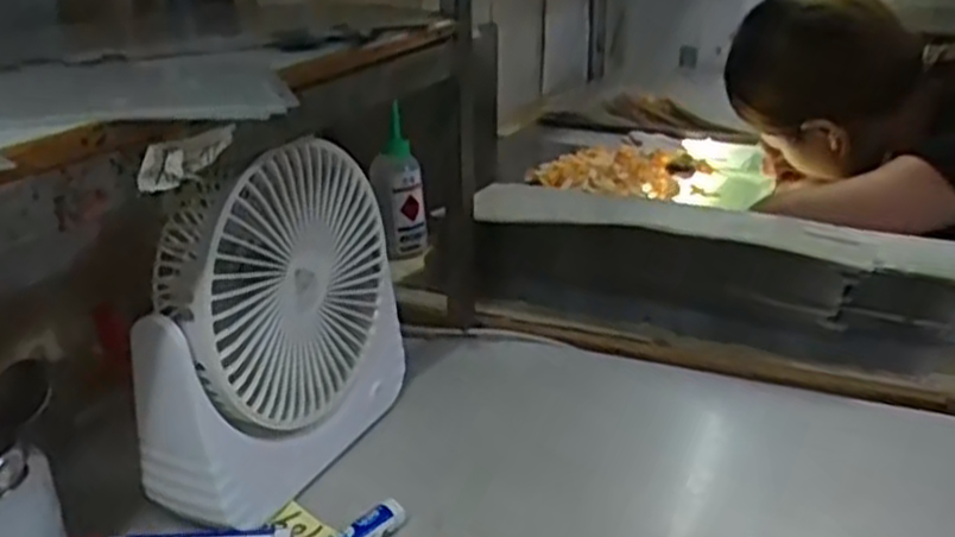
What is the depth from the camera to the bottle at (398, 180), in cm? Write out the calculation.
Edge pixels: (391, 105), (426, 247)
Physical size parallel to the image plane ≈ 14.0 cm
Apparent size = √((426 - 391)² + (247 - 105)²) = 146 px
Focal length ≈ 900 px
Depth = focal length · physical size / apparent size = 900 · 14.0 / 146 = 86.3 cm
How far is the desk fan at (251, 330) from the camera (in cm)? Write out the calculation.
Edge pixels: (266, 150), (266, 523)
Physical size parallel to the image plane ≈ 21.8 cm
Apparent size = 523 - 150 = 373 px
Depth = focal length · physical size / apparent size = 900 · 21.8 / 373 = 52.6 cm
